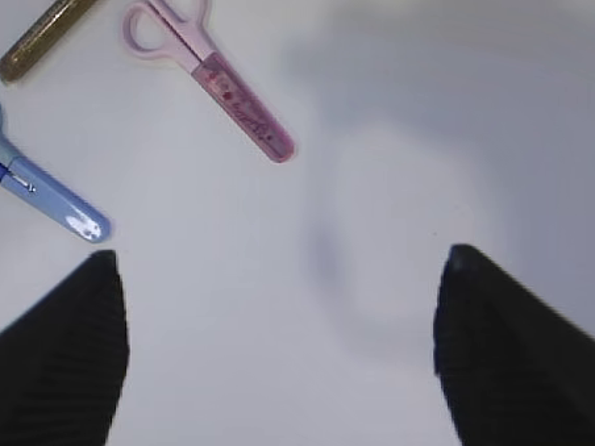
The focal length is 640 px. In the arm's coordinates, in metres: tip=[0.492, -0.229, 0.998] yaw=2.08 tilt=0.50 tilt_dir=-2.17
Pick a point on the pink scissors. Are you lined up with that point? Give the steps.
Pink scissors: at (208, 63)
Spot straight below the gripper: (367, 187)
Offset right in the picture: about -0.085 m
Offset up in the picture: about 0.066 m
Picture right, in the arm's axes = (cos(yaw), sin(yaw)) = (cos(2.08), sin(2.08)) = (-0.487, 0.873)
Picture up, in the arm's axes = (-sin(yaw), cos(yaw)) = (-0.873, -0.487)
Move = offset right * picture right + offset up * picture up = -0.085 * (-0.487, 0.873) + 0.066 * (-0.873, -0.487) = (-0.016, -0.106) m
Goal = tip + move = (0.492, -0.229) + (-0.016, -0.106) = (0.476, -0.335) m
Distance to move = sqrt((-0.016)^2 + (-0.106)^2) = 0.107 m
Lined up (within 0.02 m)? 0.107 >= 0.02, so no
